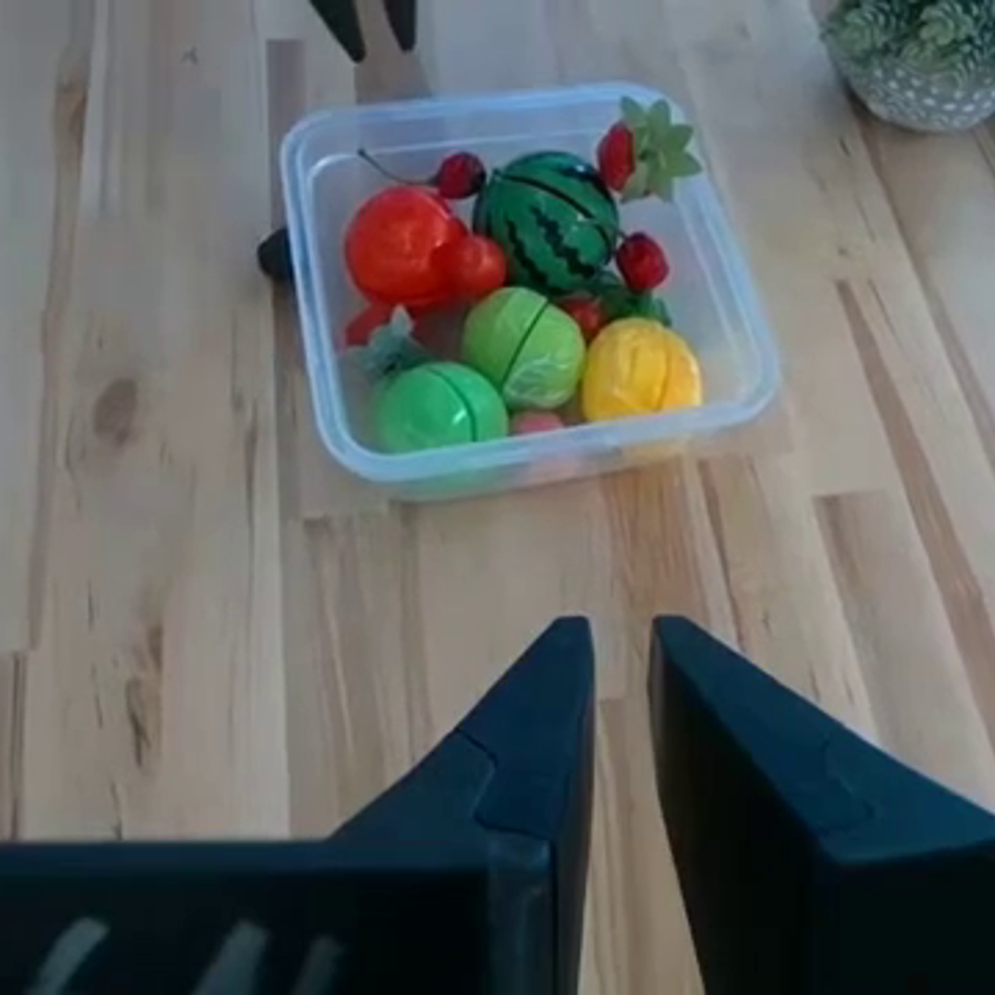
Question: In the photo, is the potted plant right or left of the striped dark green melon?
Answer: right

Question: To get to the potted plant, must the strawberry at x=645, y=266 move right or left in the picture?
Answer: right

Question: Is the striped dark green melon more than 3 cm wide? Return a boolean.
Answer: true

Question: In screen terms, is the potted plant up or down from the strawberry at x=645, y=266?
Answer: up

